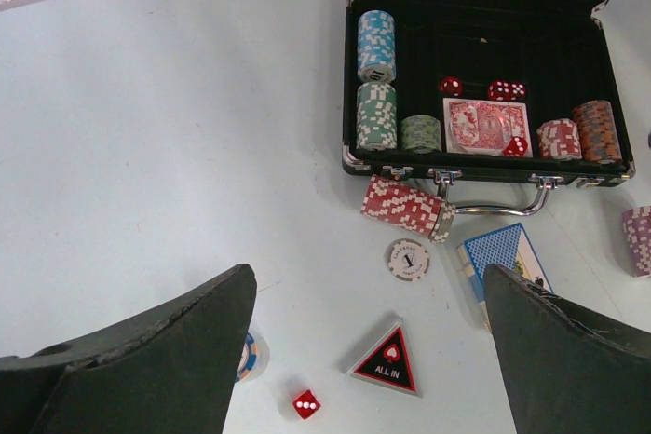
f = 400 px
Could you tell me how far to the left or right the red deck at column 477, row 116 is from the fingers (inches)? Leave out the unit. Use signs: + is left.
-4.4

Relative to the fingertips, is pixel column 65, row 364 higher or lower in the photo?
lower

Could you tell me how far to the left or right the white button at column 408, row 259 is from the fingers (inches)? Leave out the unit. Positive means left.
-1.5

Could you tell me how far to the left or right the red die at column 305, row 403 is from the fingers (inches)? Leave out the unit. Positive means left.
2.0

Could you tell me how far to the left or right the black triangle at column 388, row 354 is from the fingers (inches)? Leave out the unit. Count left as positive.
-0.7

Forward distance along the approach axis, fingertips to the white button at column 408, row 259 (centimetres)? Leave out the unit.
13.6

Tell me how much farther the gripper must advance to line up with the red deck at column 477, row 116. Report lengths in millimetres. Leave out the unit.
263

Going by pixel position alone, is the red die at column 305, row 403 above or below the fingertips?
below

